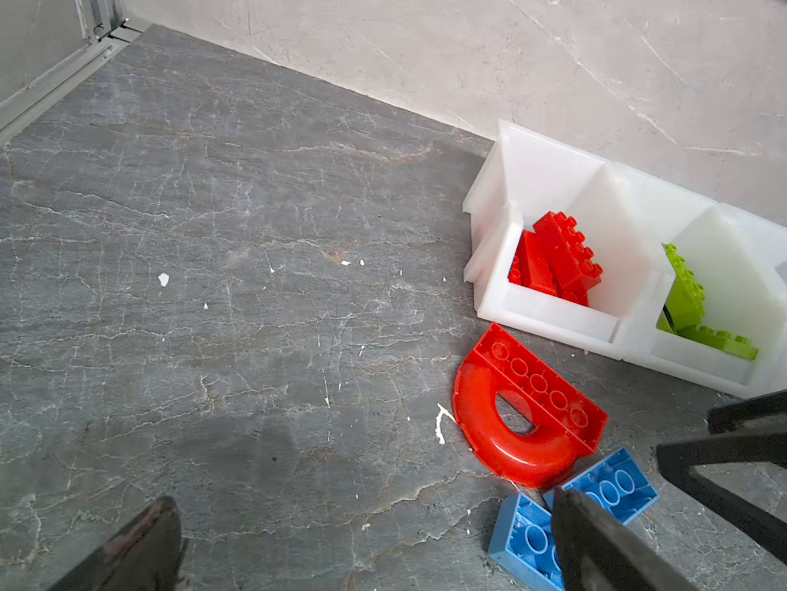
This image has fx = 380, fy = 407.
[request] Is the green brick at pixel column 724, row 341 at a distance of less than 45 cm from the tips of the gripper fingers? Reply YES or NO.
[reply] YES
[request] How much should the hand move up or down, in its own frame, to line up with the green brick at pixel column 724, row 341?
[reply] down 7.2 cm
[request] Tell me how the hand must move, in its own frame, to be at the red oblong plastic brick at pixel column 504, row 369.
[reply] right 9.5 cm, down 7.2 cm and forward 16.1 cm
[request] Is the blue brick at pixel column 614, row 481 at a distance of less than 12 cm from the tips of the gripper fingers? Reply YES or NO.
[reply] NO
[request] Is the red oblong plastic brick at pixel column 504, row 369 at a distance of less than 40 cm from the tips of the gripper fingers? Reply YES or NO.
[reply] YES
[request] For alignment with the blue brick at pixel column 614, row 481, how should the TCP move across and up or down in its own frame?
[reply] right 15.0 cm and down 10.9 cm
